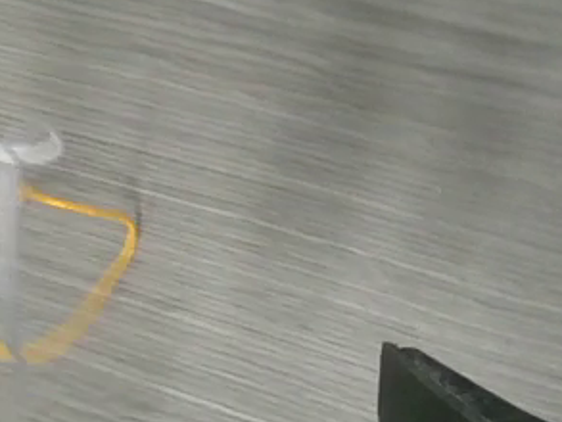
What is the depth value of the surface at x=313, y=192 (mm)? 273 mm
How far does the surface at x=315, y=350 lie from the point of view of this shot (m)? 0.283 m
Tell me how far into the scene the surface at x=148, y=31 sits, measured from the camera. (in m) 0.270 m
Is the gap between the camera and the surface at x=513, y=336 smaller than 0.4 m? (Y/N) Y
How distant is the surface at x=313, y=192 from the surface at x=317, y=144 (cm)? 1.6 cm
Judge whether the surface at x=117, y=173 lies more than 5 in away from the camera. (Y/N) Y
